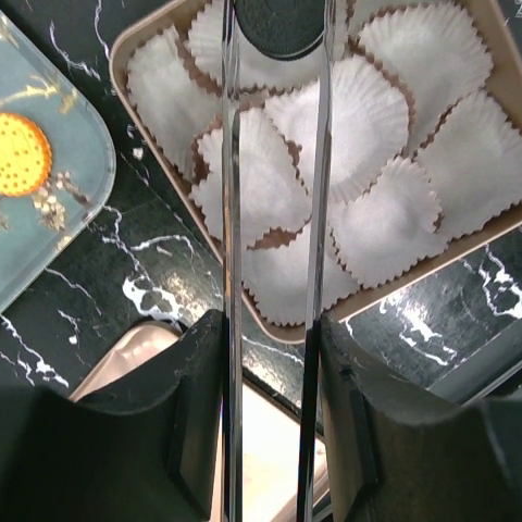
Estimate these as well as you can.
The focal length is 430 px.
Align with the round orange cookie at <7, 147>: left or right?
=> Left for the round orange cookie at <7, 147>.
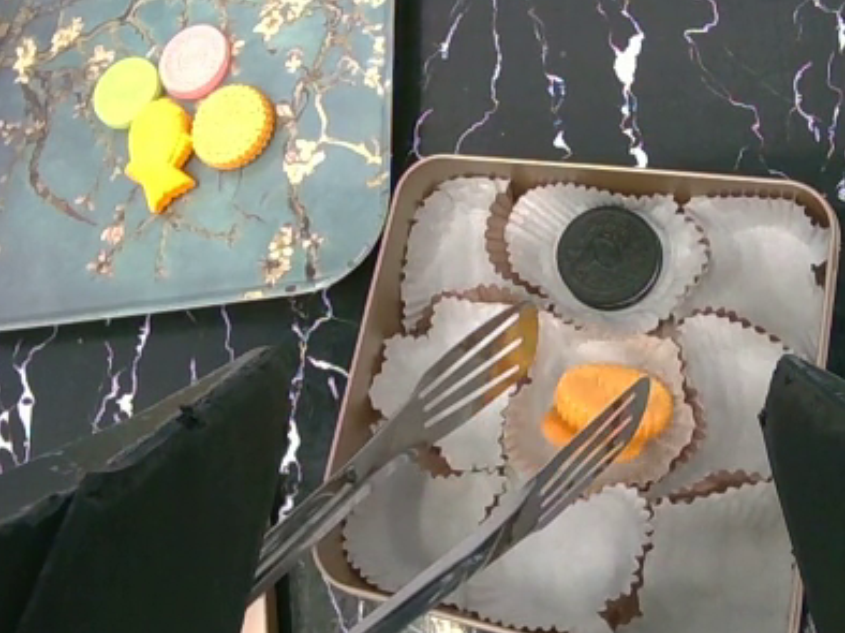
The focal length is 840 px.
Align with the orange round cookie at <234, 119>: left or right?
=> Left for the orange round cookie at <234, 119>.
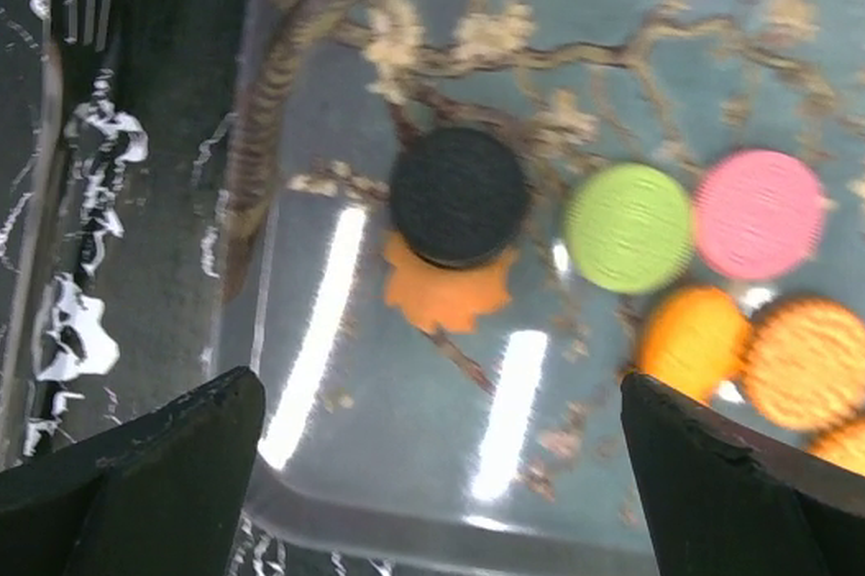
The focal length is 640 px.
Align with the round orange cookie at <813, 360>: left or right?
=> Right for the round orange cookie at <813, 360>.
